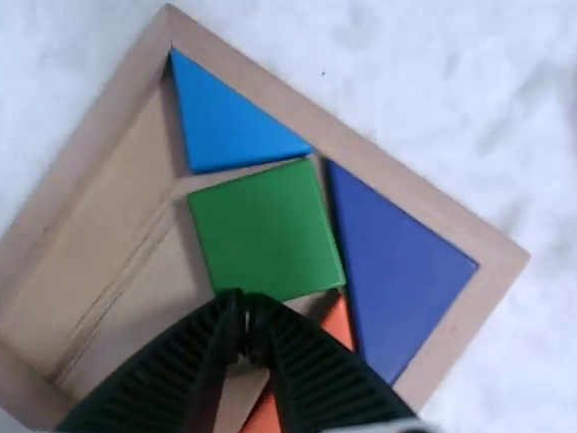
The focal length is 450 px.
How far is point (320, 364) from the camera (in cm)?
9.9
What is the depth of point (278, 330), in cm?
11.1
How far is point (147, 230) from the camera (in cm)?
13.7
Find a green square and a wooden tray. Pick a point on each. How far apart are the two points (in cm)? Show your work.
Green square: at (262, 232), depth ≈ 12.9 cm
Wooden tray: at (79, 162), depth ≈ 13.5 cm
Gap in the image plane ≈ 5.8 cm
Depth gap = 13.5 - 12.9 = 0.6 cm
Distance = √(gap in the image plane² + depth gap²) = √(5.8² + 0.6²) = 5.8 cm
